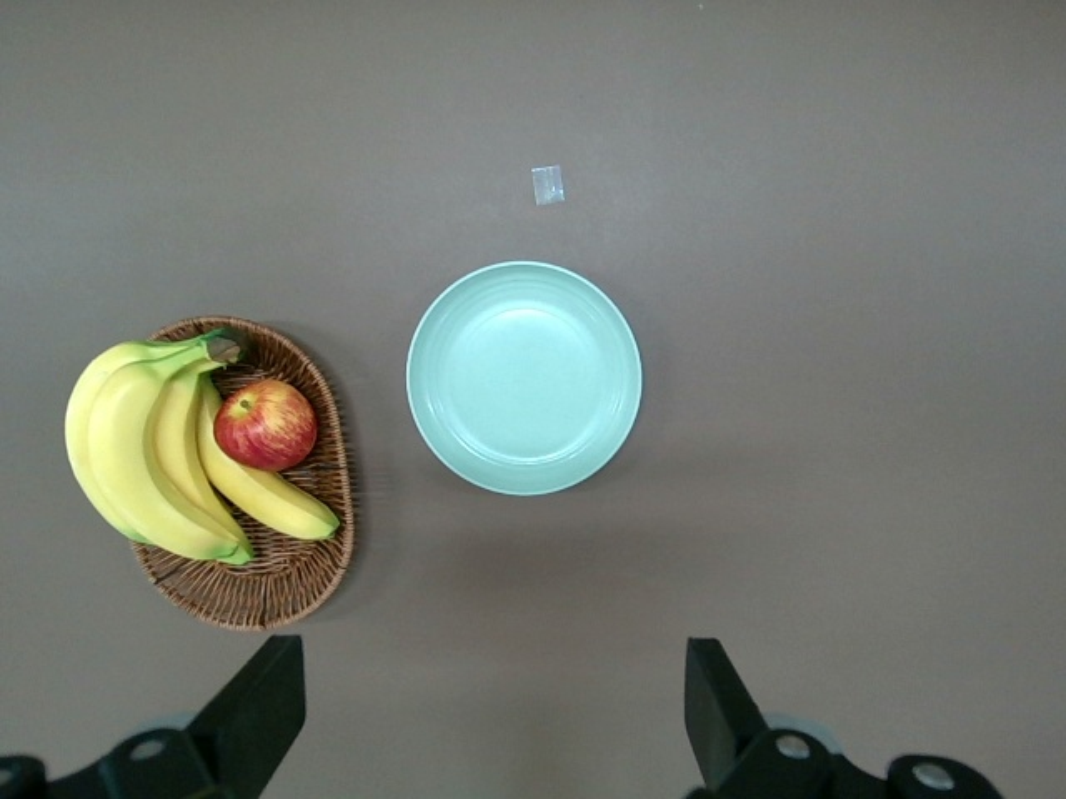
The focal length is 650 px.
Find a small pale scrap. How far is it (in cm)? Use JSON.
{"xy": [550, 192], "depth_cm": 54.5}
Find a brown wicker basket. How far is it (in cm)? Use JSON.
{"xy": [290, 575], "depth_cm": 59.0}
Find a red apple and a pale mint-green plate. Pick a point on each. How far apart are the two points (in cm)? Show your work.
Red apple: at (264, 423), depth: about 52.0 cm
Pale mint-green plate: at (523, 358), depth: about 55.9 cm
Gap in the image plane: about 21.6 cm
Depth gap = 55.9 - 52.0 = 3.9 cm
Distance = sqrt(gap in the image plane^2 + depth gap^2) = sqrt(21.6^2 + 3.9^2) = 21.9 cm
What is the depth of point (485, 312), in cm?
55.4
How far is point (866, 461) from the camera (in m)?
0.566
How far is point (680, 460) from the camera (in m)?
0.573
